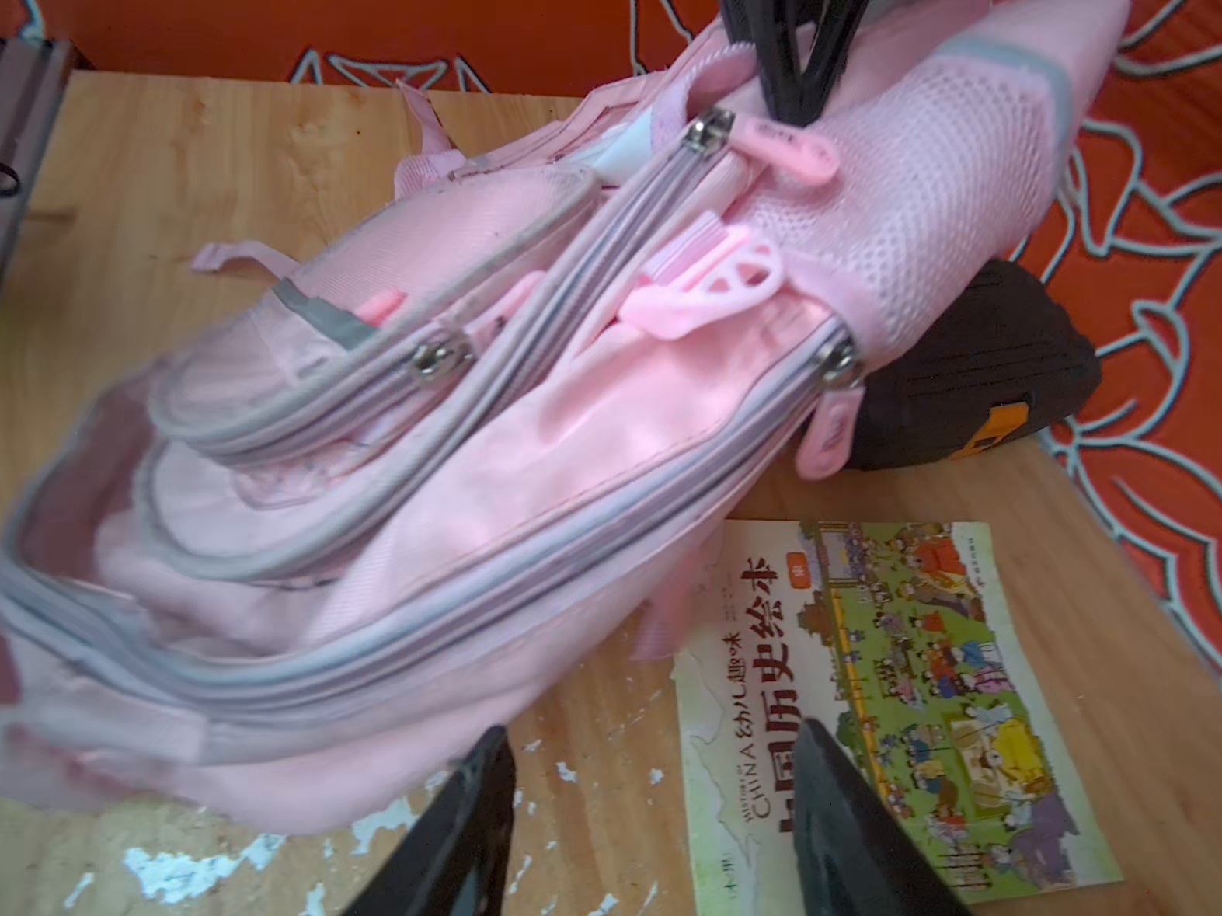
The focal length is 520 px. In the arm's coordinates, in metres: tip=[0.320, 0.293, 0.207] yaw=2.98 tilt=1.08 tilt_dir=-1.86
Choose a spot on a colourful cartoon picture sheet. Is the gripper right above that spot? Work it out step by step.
Colourful cartoon picture sheet: pixel (854, 629)
Going straight down, the gripper lands at: (561, 801)
Error right in the picture ≈ 0.171 m
Error up in the picture ≈ 0.083 m
Picture right, in the arm's axes = (cos(yaw), sin(yaw)) = (cos(2.98), sin(2.98)) = (-0.987, 0.161)
Picture up, in the arm's axes = (-sin(yaw), cos(yaw)) = (-0.161, -0.987)
Move = error right × picture right + error up × picture up = 0.171 × (-0.987, 0.161) + 0.083 × (-0.161, -0.987) = (-0.182, -0.054) m
New position = tip + move = (0.320, 0.293) + (-0.182, -0.054) = (0.138, 0.239) m
Length of the move = √((-0.182)² + (-0.054)²) = 0.190 m
Lined up (within 0.02 m)? 0.190 ≥ 0.02, so no
